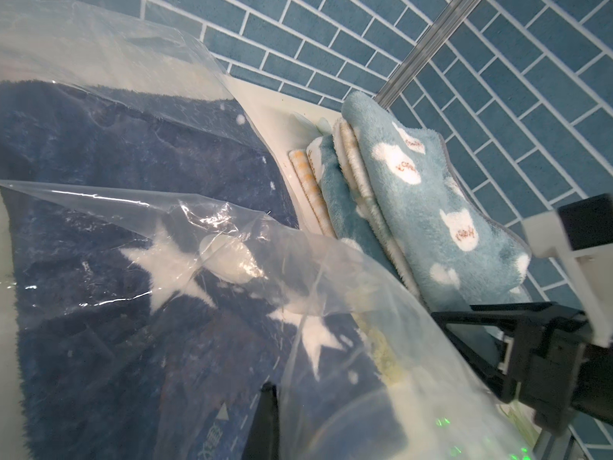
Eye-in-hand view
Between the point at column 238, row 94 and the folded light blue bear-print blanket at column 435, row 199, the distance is 355 mm.
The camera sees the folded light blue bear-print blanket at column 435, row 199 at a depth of 343 mm.
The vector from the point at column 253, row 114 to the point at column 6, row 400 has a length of 429 mm.
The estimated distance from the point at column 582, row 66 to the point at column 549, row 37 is 73 mm.
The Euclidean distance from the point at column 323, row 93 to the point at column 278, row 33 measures 180 mm.
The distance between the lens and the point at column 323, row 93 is 626 mm.
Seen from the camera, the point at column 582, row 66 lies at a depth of 486 mm.
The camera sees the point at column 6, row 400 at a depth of 132 mm.
